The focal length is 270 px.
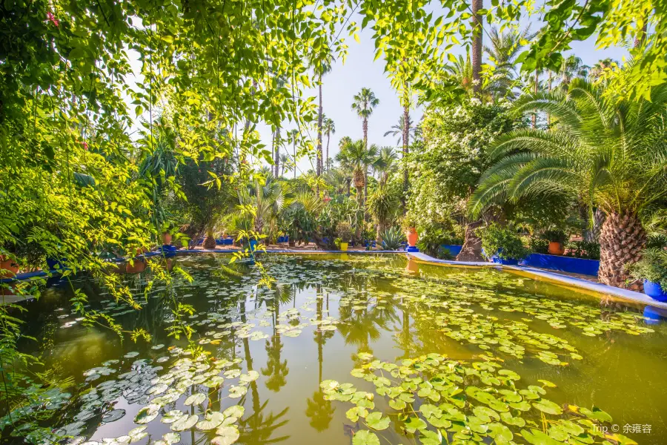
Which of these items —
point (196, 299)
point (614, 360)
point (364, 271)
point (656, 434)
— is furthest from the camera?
point (364, 271)

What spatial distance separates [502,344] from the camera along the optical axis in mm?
3344

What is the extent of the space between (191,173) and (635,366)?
13901mm

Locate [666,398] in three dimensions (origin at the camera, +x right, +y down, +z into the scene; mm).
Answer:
(2908, 1536, 2395)

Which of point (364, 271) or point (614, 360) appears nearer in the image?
point (614, 360)

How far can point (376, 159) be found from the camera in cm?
2847

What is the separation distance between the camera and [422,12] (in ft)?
4.91

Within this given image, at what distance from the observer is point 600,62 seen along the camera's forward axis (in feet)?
62.3

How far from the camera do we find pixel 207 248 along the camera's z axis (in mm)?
14062

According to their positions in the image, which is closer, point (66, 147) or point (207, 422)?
point (66, 147)

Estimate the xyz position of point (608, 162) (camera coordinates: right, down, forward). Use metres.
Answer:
(5.67, -1.24, 5.64)

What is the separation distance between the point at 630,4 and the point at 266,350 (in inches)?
166

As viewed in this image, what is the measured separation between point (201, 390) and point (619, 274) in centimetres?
849

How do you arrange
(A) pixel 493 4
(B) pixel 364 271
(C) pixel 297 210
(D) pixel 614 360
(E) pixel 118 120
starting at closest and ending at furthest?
1. (A) pixel 493 4
2. (E) pixel 118 120
3. (D) pixel 614 360
4. (B) pixel 364 271
5. (C) pixel 297 210

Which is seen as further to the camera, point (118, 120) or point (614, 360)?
point (614, 360)

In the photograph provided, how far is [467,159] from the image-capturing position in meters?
9.74

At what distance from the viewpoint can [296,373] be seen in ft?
9.55

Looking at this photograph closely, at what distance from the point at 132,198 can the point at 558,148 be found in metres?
8.73

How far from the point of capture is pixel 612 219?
6.40 meters

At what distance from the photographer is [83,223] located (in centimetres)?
190

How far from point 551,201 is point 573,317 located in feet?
21.4

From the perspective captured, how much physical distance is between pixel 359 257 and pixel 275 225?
18.8 feet

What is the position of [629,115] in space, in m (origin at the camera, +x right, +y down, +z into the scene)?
(5.75, -2.08, 5.33)
